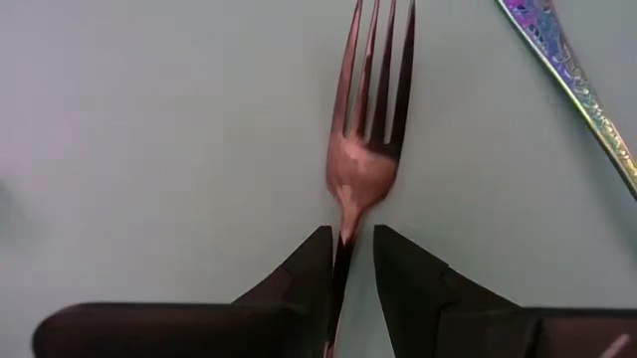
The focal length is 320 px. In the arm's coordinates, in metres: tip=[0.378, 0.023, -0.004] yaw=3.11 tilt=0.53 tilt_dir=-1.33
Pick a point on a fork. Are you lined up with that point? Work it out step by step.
Fork: pixel (363, 159)
Going straight down, the gripper lands at: (351, 238)
Offset right in the image ≈ 0.005 m
Offset up in the image ≈ 0.026 m
Image right, in the arm's axes = (cos(yaw), sin(yaw)) = (cos(3.11), sin(3.11)) = (-1.000, 0.032)
Image up, in the arm's axes = (-sin(yaw), cos(yaw)) = (-0.032, -1.000)
Move = offset right · image right + offset up · image up = 0.005 · (-1.000, 0.032) + 0.026 · (-0.032, -1.000) = (-0.006, -0.026) m
Goal = tip + move = (0.378, 0.023) + (-0.006, -0.026) = (0.372, -0.003) m
Length of the move = √((-0.006)² + (-0.026)²) = 0.027 m
Lined up (within 0.02 m)? 0.027 ≥ 0.02, so no
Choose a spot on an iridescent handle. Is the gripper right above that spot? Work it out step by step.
Iridescent handle: pixel (531, 14)
Going straight down, the gripper lands at: (351, 238)
Offset right in the image ≈ 0.064 m
Offset up in the image ≈ 0.075 m
Image right, in the arm's axes = (cos(yaw), sin(yaw)) = (cos(3.11), sin(3.11)) = (-1.000, 0.032)
Image up, in the arm's axes = (-sin(yaw), cos(yaw)) = (-0.032, -1.000)
Move = offset right · image right + offset up · image up = 0.064 · (-1.000, 0.032) + 0.075 · (-0.032, -1.000) = (-0.066, -0.073) m
Goal = tip + move = (0.378, 0.023) + (-0.066, -0.073) = (0.312, -0.050) m
Length of the move = √((-0.066)² + (-0.073)²) = 0.098 m
Lined up (within 0.02 m)? 0.098 ≥ 0.02, so no
